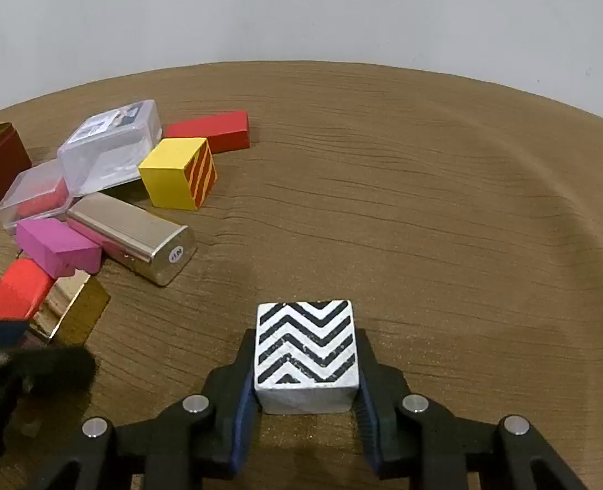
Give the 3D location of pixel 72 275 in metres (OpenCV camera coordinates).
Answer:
(-0.109, 0.015, 0.135)

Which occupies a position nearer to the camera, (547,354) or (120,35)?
(547,354)

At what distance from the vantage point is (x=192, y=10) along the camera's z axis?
29.3 cm

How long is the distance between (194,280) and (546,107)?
0.319 meters

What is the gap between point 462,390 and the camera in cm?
10.3

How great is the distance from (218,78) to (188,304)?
9.39 inches

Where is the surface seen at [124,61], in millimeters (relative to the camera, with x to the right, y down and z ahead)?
(-231, -237, 351)

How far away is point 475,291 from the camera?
128 millimetres

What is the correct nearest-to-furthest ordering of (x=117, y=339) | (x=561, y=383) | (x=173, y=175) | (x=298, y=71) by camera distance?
(x=561, y=383) → (x=117, y=339) → (x=173, y=175) → (x=298, y=71)

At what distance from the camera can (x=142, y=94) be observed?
29.0 cm

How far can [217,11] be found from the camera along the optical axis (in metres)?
0.292

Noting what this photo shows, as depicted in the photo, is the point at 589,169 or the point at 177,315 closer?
the point at 177,315

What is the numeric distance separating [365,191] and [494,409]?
0.392ft

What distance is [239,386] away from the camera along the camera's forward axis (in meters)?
0.084

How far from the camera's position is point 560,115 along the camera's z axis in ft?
0.735

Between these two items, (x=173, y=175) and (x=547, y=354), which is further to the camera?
(x=173, y=175)

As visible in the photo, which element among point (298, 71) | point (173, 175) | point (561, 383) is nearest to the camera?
point (561, 383)

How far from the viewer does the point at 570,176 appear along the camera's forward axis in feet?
0.559

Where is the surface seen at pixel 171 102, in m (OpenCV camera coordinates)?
(-0.114, -0.125, 0.264)

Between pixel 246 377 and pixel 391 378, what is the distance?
0.040 m

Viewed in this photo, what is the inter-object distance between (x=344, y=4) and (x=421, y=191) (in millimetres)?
224

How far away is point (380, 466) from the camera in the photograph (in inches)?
2.45

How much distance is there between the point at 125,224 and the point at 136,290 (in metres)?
0.035
